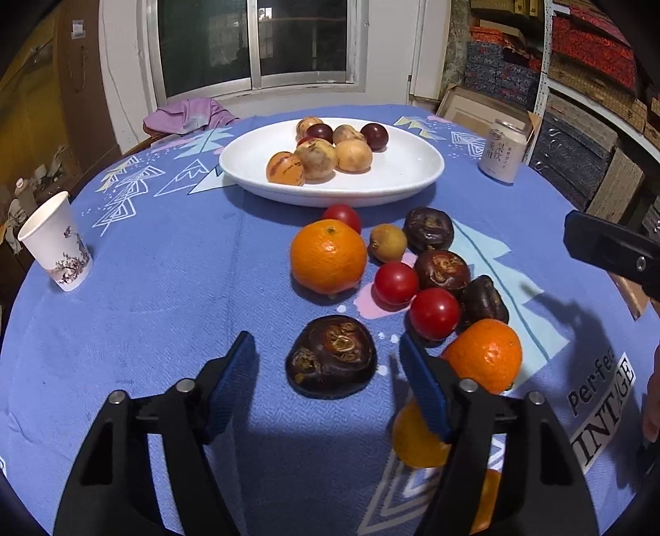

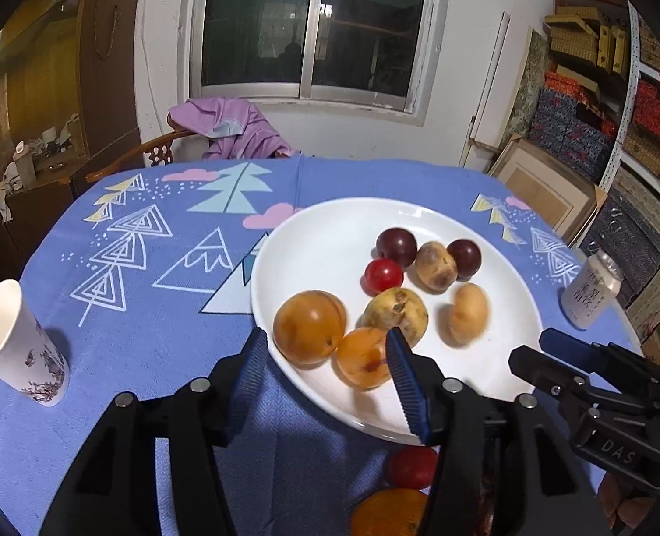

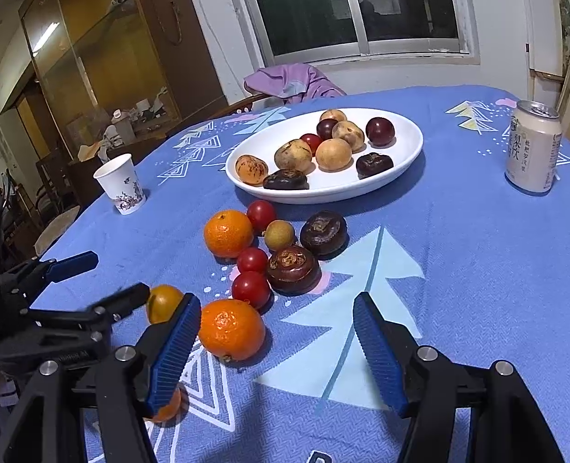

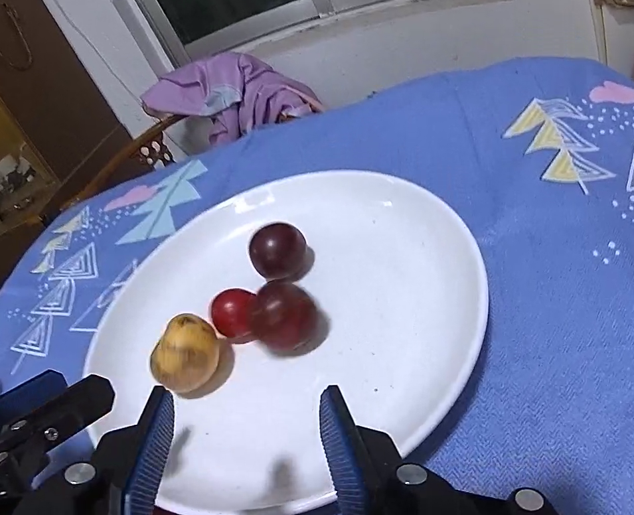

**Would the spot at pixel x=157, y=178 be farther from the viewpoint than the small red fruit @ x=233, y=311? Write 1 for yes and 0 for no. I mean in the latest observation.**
1

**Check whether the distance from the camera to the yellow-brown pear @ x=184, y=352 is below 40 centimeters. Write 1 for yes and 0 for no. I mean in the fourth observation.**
1

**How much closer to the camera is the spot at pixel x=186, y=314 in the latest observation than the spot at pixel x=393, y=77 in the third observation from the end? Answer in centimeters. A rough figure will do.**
85

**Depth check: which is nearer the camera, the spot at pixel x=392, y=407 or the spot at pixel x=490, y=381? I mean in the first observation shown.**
spot at pixel x=490, y=381

